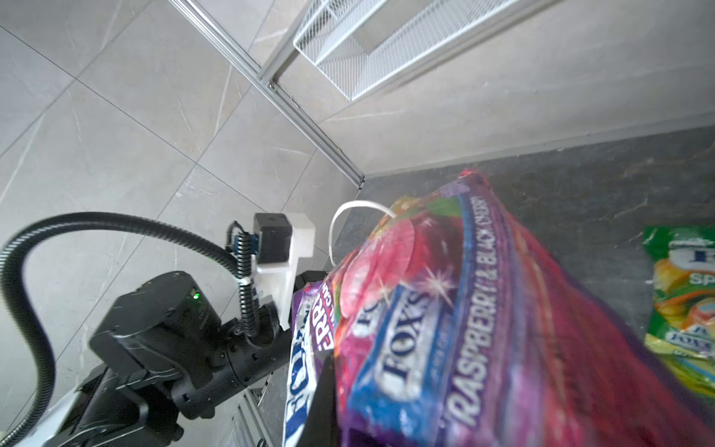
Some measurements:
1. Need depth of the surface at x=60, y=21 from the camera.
50 centimetres
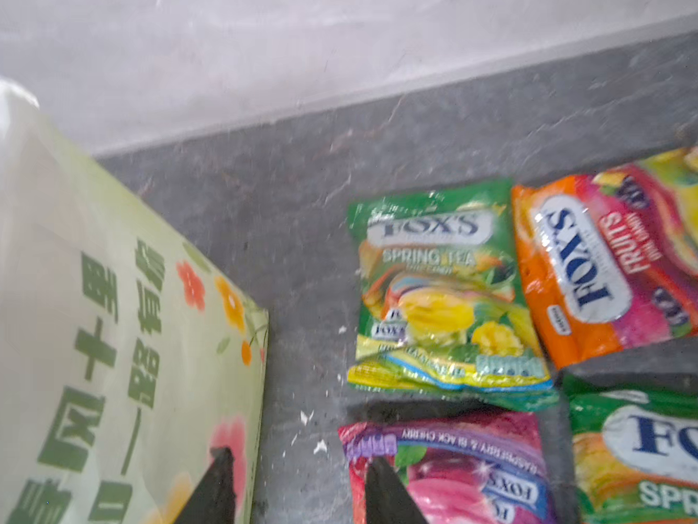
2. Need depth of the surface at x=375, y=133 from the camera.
40 centimetres
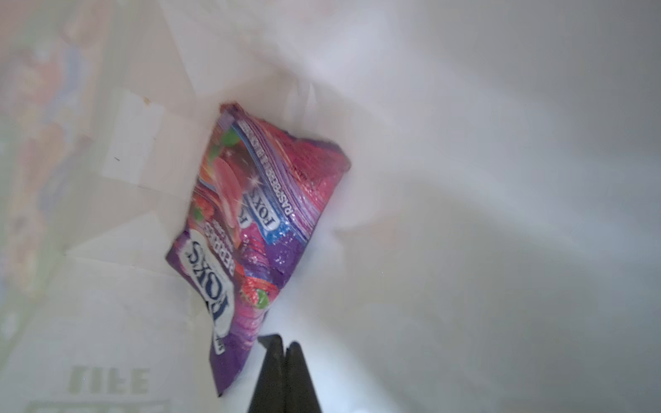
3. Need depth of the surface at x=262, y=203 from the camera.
14 centimetres
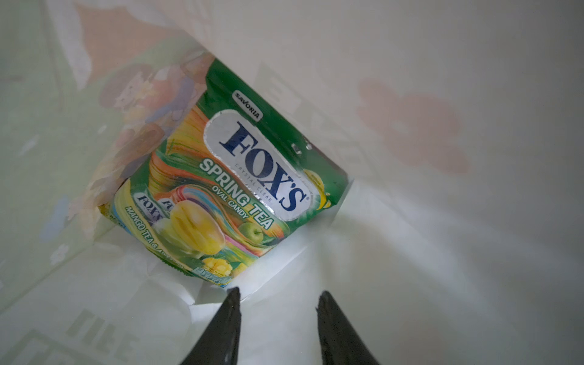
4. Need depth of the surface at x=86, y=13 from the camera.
7 centimetres
